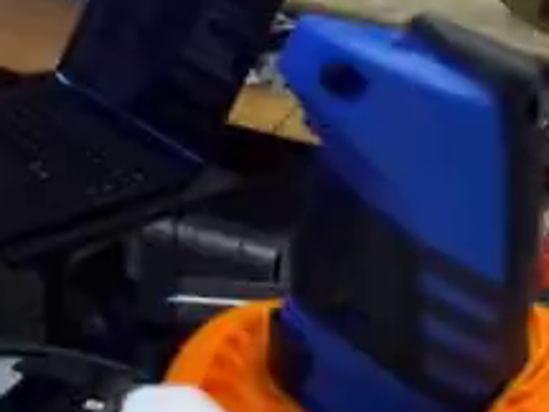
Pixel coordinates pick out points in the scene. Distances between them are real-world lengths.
The estimated distance from pixel (331, 3) to pixel (108, 6) is 33.4 in.
Between pixel (285, 97) and pixel (82, 138), the lens is nearest to pixel (82, 138).
Of the two, pixel (331, 3) and pixel (108, 6), the one nearest the camera is pixel (108, 6).
distance from pixel (285, 97) to pixel (80, 100) is roughly 16.1 in
As the crow flies, pixel (82, 138) to pixel (125, 199) is 4.9 in.
The depth of pixel (125, 199) is 34.4 in.
